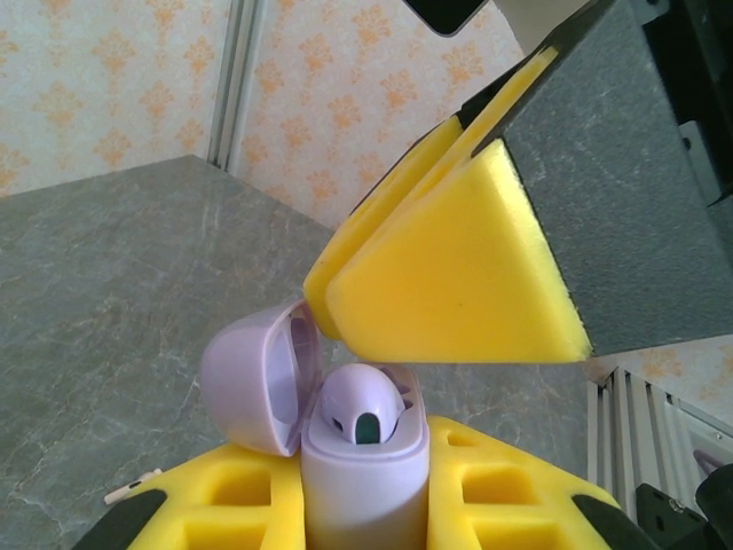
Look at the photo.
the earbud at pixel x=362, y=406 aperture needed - 1.3 centimeters
